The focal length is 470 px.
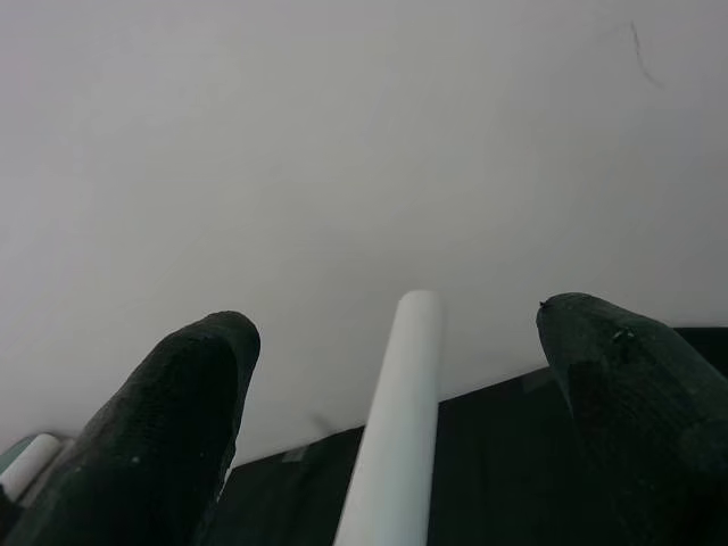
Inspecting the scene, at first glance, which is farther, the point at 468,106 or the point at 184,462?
the point at 468,106

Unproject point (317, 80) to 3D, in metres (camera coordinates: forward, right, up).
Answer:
(0.477, -0.052, 0.202)

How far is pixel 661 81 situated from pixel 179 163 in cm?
52.2

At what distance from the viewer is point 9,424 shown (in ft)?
2.833

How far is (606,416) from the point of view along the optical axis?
73 millimetres

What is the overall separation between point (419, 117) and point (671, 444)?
0.468 meters

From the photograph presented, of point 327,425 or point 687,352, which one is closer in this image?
point 687,352

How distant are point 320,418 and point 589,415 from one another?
2.390ft

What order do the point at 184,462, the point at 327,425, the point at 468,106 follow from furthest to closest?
the point at 327,425
the point at 468,106
the point at 184,462

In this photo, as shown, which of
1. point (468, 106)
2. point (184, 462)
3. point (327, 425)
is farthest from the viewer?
point (327, 425)

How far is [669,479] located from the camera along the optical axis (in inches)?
2.40

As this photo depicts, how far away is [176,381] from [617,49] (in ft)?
1.666

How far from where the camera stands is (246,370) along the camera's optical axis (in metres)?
0.090

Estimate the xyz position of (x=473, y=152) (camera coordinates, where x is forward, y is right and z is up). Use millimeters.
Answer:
(504, 115, 133)

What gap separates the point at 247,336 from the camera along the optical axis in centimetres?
9.3

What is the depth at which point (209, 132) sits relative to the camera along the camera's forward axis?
20.44 inches

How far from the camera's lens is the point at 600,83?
0.454 m

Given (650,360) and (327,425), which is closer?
(650,360)

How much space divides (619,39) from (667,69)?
2.26 inches

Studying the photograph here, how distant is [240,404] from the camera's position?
87mm

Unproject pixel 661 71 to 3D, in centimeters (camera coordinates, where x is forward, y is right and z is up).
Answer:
(44.2, 28.3, 19.7)

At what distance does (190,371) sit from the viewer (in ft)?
0.241

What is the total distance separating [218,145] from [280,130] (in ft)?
0.250
